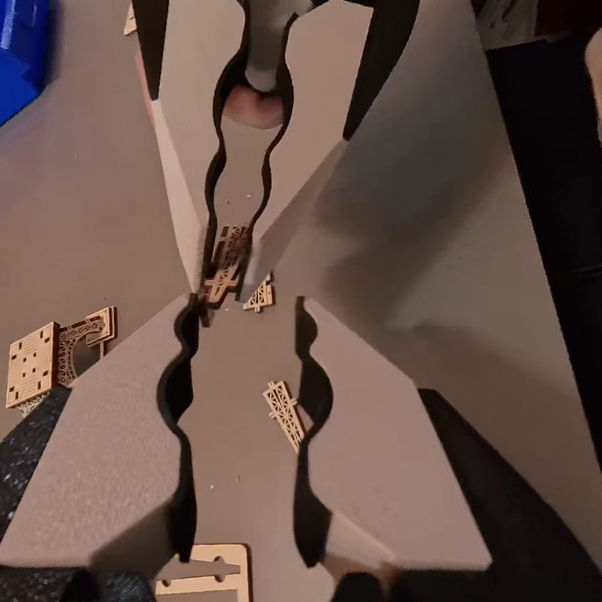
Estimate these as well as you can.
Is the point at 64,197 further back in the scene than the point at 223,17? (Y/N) Y
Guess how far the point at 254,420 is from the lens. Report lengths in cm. 23.1 centimetres
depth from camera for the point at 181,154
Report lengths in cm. 14.7 centimetres
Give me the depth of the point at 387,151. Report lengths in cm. 26.3 centimetres
